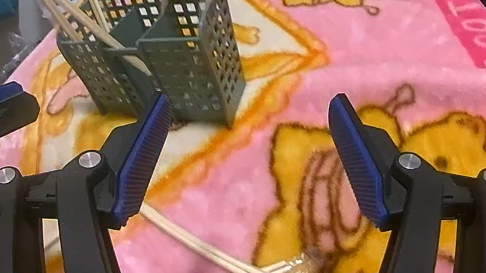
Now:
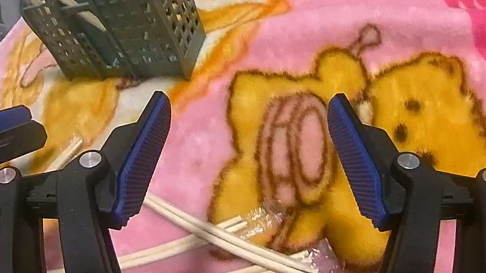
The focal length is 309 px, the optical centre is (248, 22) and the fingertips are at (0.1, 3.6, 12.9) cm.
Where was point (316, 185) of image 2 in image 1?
[354, 234]
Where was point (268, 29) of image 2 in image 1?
[310, 83]
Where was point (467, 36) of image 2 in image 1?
out of view
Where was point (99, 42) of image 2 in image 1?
[141, 84]
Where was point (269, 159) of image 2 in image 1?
[311, 210]
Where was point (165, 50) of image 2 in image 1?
[211, 100]
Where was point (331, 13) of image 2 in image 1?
[369, 70]
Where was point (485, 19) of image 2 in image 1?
out of view
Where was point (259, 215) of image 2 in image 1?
[301, 261]
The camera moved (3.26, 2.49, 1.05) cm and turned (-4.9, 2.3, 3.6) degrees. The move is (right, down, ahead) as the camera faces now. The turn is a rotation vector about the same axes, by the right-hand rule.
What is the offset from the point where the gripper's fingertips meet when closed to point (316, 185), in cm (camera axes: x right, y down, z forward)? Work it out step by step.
In image 1: (354, 234)
Lens distortion: too large to triangulate
Estimated depth ≈ 17.6 cm
Right of the camera ≈ 4.4 cm
Down from the camera ≈ 10.6 cm
From the fingertips = (right, down, depth) - fingertips = (4.4, 10.6, 17.6) - (0.1, 3.6, 12.9) = (4.3, 7.0, 4.7) cm
Between the fingers? no
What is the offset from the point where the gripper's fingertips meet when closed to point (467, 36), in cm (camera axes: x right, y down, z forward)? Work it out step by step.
In image 1: out of view, so can't triangulate
Estimated depth ≈ 22.6 cm
Right of the camera ≈ 19.6 cm
Down from the camera ≈ 1.3 cm
From the fingertips = (right, down, depth) - fingertips = (19.6, 1.3, 22.6) - (0.1, 3.6, 12.9) = (19.5, -2.3, 9.7) cm
Between the fingers? no
